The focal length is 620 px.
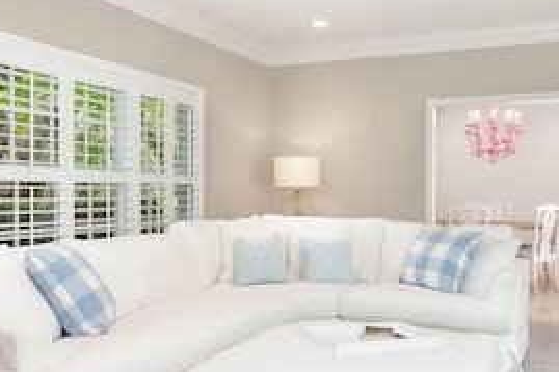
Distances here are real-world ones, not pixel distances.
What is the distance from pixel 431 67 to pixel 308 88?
1238mm

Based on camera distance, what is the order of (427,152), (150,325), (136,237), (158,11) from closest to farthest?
(150,325) → (136,237) → (158,11) → (427,152)

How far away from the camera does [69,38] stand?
4.03 meters

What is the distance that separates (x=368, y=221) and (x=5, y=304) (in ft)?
9.37

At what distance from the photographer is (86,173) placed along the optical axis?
412 cm

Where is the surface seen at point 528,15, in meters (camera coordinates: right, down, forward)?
(2.06, -1.40, 5.11)

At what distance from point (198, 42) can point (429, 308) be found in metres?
2.99

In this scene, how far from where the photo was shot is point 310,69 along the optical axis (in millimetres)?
6317

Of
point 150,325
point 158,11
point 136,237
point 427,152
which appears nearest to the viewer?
point 150,325

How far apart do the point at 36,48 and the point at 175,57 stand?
55.8 inches

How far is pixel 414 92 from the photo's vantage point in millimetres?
5897

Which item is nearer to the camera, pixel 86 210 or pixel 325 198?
pixel 86 210

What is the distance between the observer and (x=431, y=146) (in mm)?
5841

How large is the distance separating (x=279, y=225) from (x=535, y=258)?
3432 millimetres

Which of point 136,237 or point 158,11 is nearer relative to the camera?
point 136,237

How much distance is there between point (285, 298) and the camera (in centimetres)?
382

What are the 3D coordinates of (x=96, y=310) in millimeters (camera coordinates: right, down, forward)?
(-847, 583, 2902)

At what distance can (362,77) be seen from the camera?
612 cm

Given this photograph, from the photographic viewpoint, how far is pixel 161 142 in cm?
486

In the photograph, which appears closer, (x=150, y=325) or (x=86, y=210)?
(x=150, y=325)

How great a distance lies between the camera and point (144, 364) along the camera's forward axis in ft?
8.30

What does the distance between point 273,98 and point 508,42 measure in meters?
2.35

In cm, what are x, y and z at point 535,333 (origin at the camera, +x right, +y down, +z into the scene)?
(209, 121, 496)
